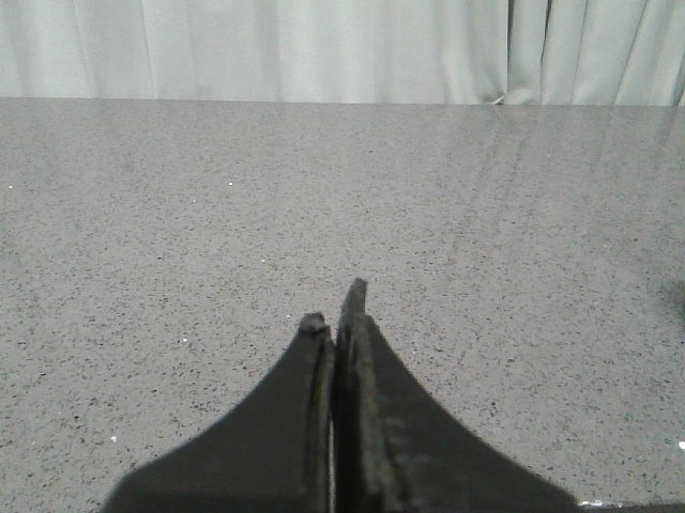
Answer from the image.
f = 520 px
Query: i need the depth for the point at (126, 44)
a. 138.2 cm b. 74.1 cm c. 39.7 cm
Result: b
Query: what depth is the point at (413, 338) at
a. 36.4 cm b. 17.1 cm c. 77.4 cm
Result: a
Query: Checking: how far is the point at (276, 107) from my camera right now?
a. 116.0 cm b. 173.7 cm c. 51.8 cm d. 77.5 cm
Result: d
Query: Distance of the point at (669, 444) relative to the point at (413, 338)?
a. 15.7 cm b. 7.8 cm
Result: a
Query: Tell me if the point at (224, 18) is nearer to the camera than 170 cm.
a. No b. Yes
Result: b
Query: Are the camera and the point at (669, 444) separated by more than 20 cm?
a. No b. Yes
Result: b
